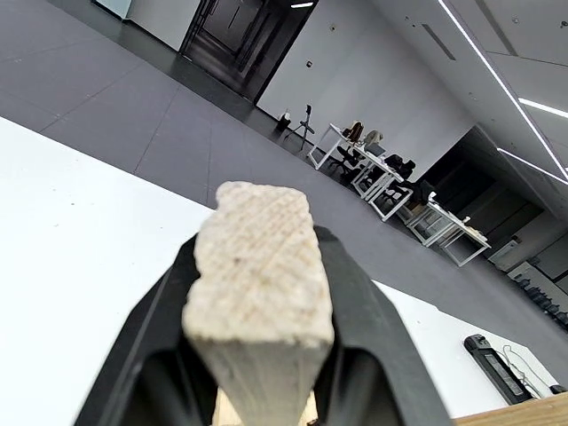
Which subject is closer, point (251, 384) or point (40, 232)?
point (251, 384)

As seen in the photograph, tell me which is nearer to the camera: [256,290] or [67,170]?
[256,290]

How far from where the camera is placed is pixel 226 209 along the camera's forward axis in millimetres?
73

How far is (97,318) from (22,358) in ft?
0.192

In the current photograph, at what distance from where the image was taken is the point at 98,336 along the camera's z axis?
0.782 ft

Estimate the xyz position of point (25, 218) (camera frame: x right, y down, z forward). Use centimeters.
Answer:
(-26.4, -0.4, 27.6)

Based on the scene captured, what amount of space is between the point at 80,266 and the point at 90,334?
0.249 ft

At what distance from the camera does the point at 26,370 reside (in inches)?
7.57

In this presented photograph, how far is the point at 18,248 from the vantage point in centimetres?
25.0

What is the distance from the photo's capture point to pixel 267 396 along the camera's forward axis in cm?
7.0

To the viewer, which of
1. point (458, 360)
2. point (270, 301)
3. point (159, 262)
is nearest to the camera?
point (270, 301)

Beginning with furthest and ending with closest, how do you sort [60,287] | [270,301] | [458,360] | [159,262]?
[458,360] → [159,262] → [60,287] → [270,301]

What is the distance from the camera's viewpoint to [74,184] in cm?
34.9

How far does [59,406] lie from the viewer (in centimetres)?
19.0

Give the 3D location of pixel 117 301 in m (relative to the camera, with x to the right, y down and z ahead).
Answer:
(-0.164, 0.079, 0.271)

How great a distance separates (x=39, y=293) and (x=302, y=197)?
277 millimetres

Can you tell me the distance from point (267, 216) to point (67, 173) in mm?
401

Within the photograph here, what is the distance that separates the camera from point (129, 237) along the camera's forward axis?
13.34 inches

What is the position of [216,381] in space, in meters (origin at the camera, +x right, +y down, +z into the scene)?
(-0.016, 0.039, 0.066)

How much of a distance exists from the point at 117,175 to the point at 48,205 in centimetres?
11.9

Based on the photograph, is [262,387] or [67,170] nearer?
[262,387]

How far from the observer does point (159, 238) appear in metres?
0.367

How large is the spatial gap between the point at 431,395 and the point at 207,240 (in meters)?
0.056
